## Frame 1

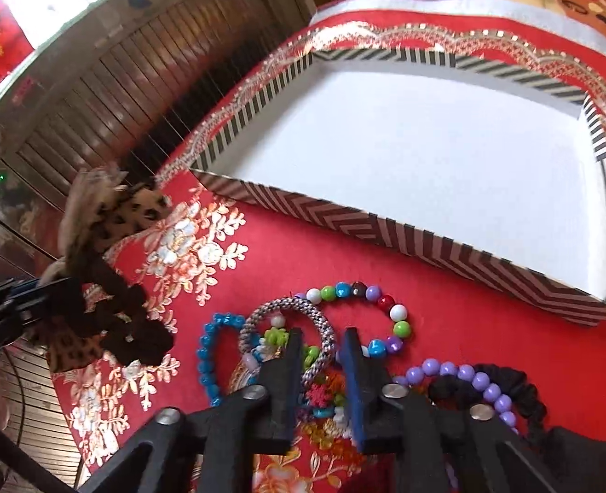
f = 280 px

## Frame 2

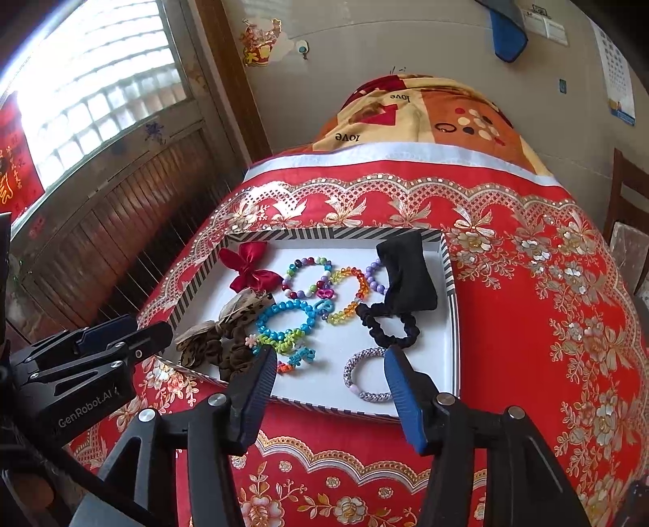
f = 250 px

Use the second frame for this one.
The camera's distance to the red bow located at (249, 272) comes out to 33.4 centimeters.
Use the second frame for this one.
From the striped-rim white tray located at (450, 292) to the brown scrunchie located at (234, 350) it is 23.3 centimeters.
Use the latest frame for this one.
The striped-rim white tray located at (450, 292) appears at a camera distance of 23.2 centimeters.
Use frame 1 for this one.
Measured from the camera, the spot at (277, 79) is 28.9 centimeters away.
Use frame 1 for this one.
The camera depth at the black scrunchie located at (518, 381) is 9.6 centimeters.
